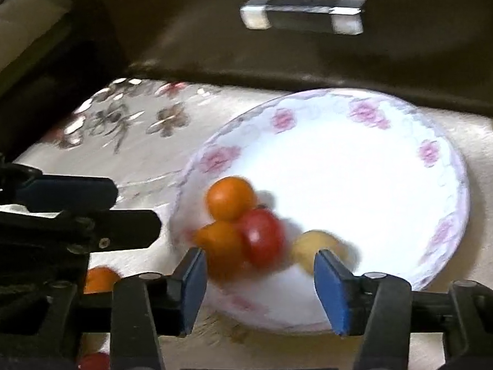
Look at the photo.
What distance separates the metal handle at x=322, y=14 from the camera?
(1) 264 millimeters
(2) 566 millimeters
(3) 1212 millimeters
1
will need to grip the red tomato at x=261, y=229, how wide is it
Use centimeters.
2.2 centimeters
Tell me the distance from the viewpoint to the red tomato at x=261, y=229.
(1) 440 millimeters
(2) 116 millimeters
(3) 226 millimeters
3
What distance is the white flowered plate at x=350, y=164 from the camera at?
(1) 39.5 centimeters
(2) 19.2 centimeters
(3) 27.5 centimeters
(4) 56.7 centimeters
3
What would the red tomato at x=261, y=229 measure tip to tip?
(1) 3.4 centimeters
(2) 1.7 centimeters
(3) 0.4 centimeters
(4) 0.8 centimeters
1
